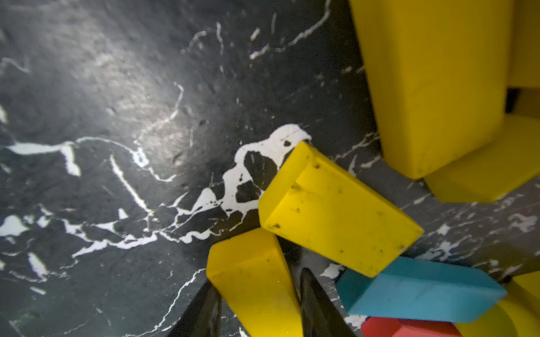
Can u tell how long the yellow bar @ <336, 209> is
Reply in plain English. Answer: Judging from the image, the yellow bar @ <336, 209> is about 2.4 in long.
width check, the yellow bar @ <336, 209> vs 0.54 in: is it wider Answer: yes
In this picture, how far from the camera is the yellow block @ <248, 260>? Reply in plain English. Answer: Seen from the camera, the yellow block @ <248, 260> lies at a depth of 2.8 in.
